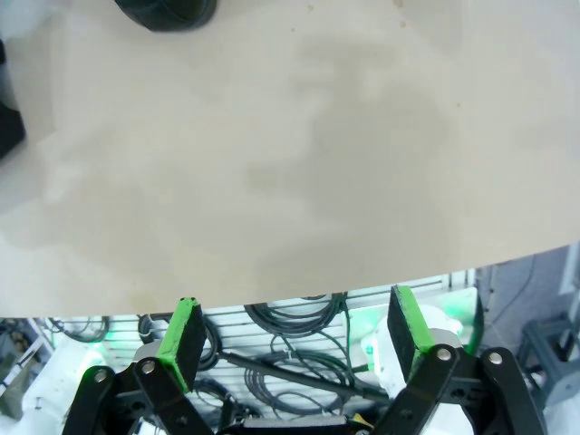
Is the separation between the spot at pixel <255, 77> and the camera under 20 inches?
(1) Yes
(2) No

1

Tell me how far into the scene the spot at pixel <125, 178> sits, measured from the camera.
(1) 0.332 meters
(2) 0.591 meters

1

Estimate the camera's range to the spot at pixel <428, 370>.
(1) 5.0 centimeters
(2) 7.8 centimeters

2

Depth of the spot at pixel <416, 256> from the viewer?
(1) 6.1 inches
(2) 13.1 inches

2

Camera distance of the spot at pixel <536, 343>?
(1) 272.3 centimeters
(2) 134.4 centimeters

2

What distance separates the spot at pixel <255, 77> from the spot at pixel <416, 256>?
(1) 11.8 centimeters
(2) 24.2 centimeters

2

